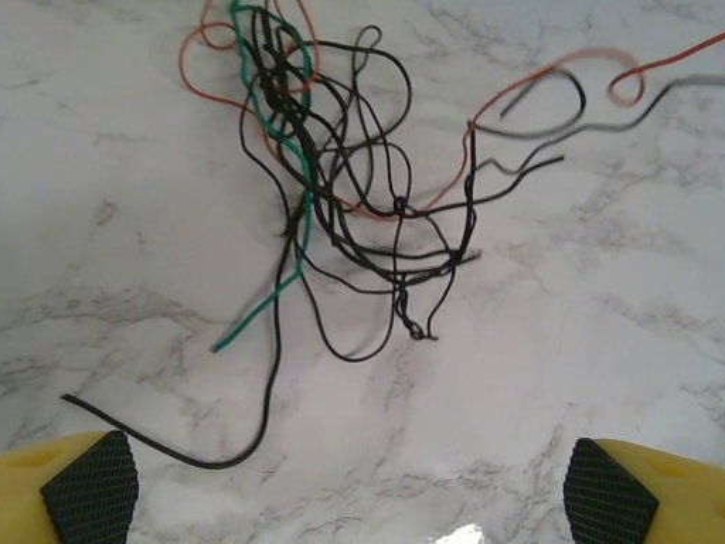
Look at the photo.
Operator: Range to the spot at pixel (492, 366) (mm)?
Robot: The camera is 307 mm from the spot at pixel (492, 366).
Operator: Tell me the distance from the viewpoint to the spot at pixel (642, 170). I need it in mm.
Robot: It's about 403 mm away.
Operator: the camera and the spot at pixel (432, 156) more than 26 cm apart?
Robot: yes
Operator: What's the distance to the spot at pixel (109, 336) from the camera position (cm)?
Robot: 23.6 cm.
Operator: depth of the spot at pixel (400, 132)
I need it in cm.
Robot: It's 32.8 cm away.
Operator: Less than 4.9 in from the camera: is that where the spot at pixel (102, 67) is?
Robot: no
